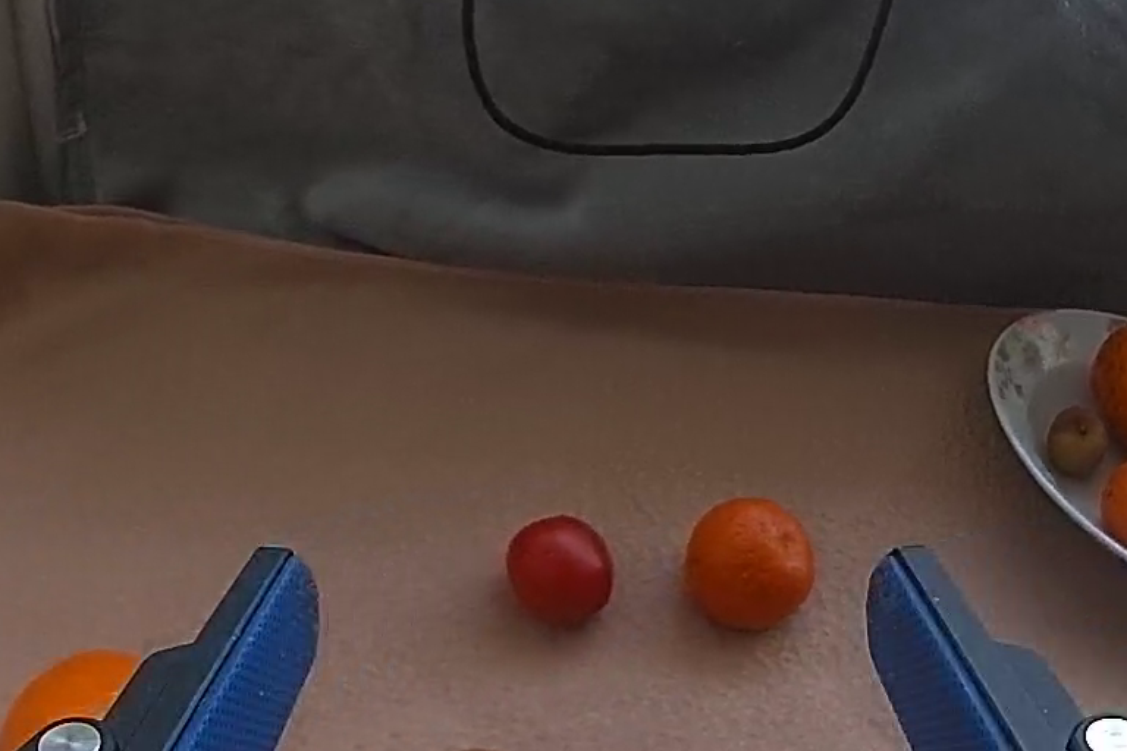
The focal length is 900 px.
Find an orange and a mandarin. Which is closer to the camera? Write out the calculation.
Orange: at (60, 695), depth: about 16.1 cm
Mandarin: at (750, 559), depth: about 25.5 cm
Compare the depths: 16.1 < 25.5
Closer to the camera: orange
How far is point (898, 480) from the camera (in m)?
0.33
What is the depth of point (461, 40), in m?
0.32
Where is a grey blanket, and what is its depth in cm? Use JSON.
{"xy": [756, 49], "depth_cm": 32.7}
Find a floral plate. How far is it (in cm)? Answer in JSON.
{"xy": [1029, 376], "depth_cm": 36.0}
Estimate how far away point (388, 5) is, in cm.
31.9
